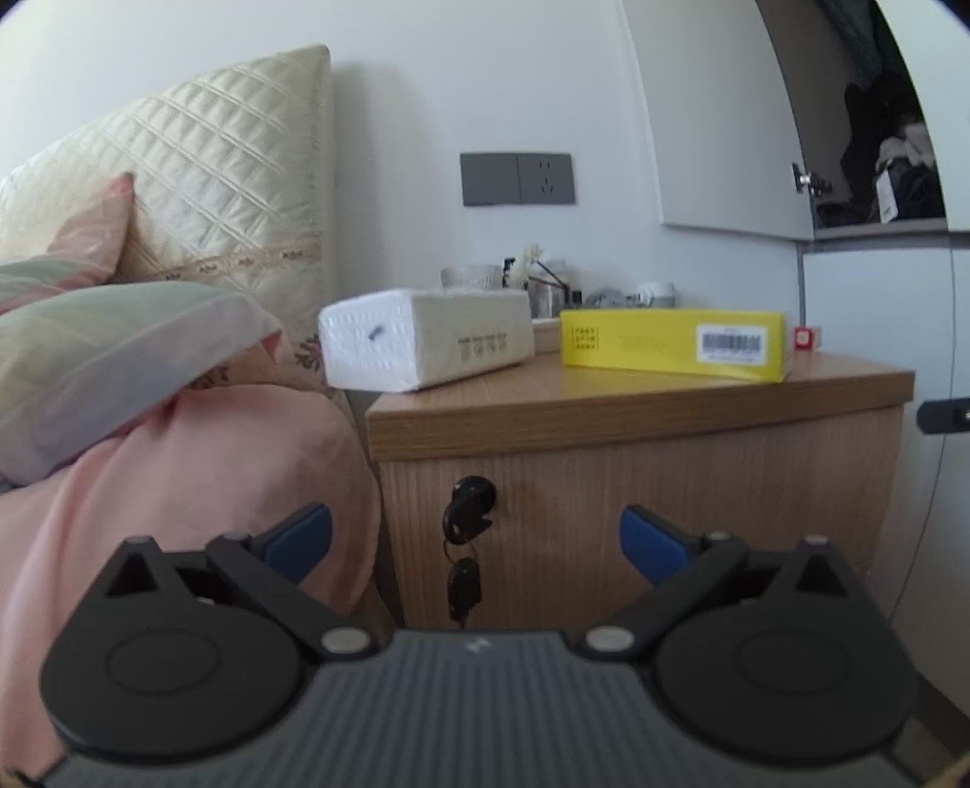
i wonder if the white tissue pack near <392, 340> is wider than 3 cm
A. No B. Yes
B. Yes
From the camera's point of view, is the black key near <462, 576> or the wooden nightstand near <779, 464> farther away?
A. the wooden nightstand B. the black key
A. the wooden nightstand
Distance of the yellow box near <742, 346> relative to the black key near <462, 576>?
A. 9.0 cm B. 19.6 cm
B. 19.6 cm
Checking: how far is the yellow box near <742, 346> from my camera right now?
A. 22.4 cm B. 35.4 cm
A. 22.4 cm
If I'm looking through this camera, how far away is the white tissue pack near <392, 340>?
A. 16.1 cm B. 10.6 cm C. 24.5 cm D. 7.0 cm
C. 24.5 cm
